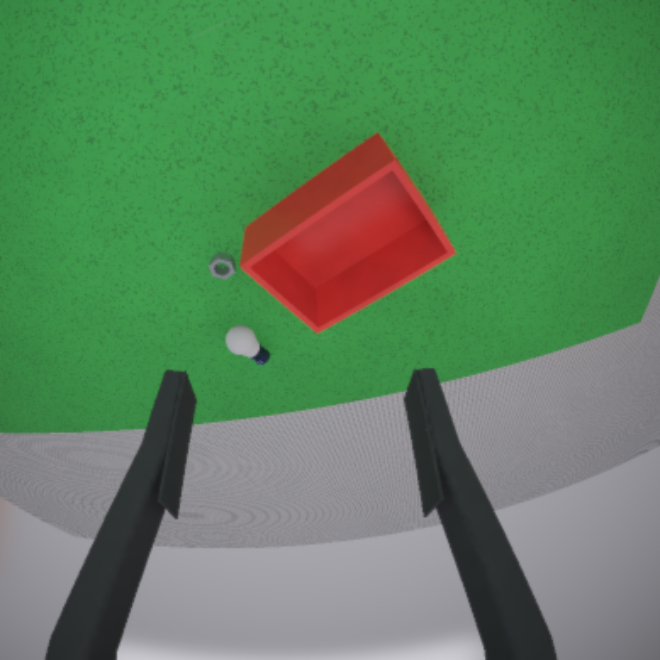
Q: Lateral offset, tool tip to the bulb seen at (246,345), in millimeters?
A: 38 mm left
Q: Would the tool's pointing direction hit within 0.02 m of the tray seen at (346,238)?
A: No
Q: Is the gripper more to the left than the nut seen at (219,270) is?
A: No
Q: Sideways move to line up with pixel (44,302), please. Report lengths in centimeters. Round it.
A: 22 cm left
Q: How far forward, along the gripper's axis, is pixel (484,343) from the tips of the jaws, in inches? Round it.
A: Approx. 6 in
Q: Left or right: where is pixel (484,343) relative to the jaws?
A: Right
